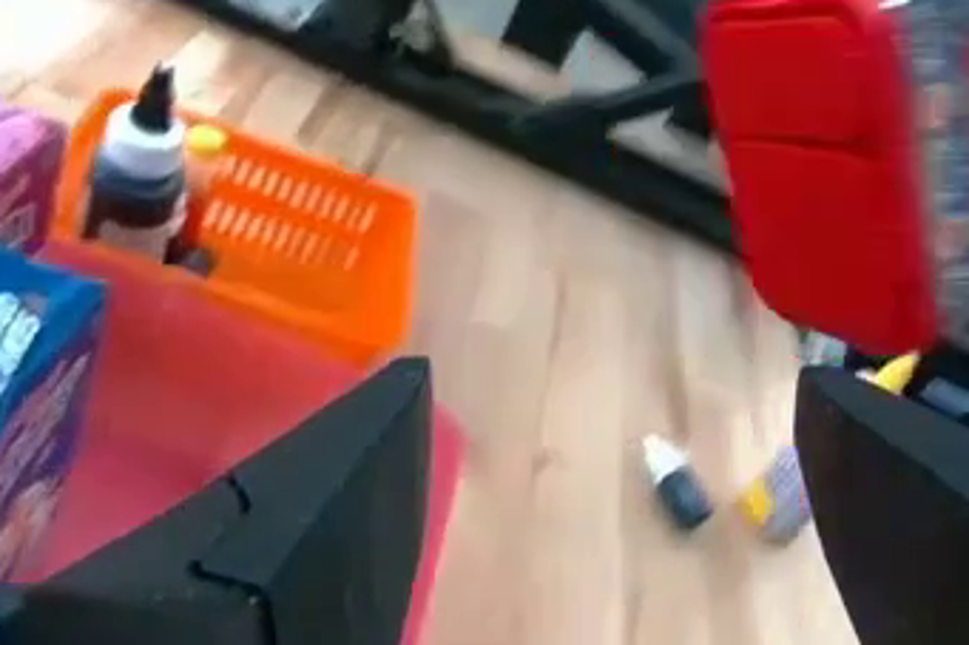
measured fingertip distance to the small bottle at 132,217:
0.28m.
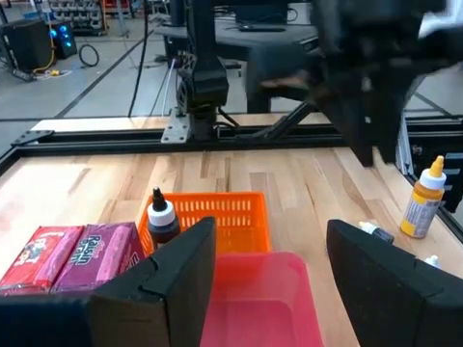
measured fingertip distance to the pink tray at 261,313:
0.26m.
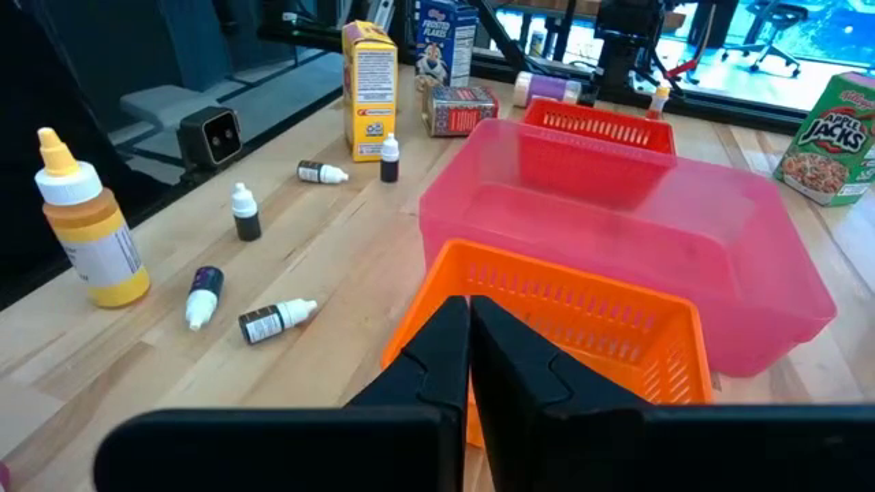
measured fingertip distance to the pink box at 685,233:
0.38m.
